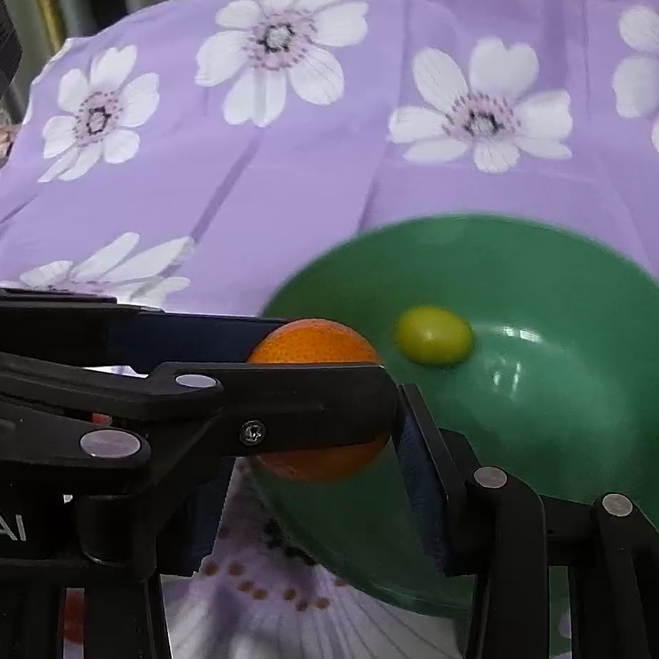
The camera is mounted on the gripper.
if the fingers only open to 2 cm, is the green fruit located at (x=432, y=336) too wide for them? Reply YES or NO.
YES
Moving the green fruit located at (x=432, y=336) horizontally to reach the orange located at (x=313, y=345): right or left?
Left
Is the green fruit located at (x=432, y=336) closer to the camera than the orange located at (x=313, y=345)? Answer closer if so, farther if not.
Farther
